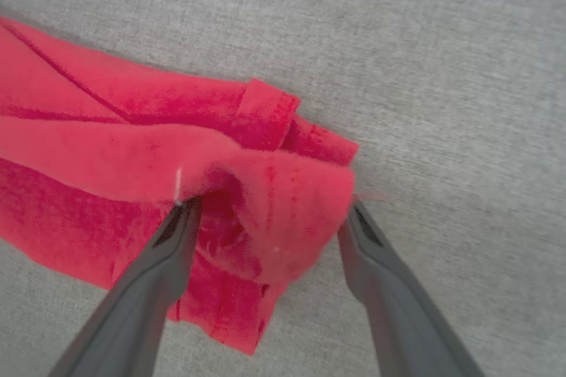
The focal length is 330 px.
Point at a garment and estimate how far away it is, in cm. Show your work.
Pixel: (11, 132)
Edge pixels: (17, 248), (98, 51)
Size in pixels = sqrt((98 - 17)**2 + (248 - 51)**2) = 213 px
Actual size ~ 9.0 cm
Distance from the camera = focal length * actual size / size in pixels = 330 * 9.0 / 213 = 13.9 cm
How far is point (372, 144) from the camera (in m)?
0.132
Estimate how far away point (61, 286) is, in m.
0.157
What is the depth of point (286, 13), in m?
0.142
